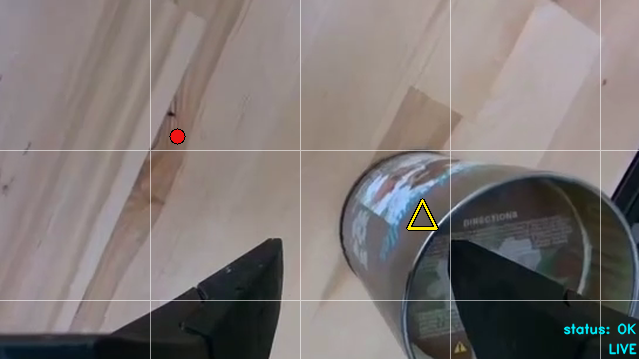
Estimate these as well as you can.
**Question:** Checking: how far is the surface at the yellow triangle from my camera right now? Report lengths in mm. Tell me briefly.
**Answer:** 110 millimeters, roughly.

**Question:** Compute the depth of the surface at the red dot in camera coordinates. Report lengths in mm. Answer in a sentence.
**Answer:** The depth is 172 millimeters.

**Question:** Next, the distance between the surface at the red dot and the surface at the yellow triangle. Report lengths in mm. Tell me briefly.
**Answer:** 116 millimeters

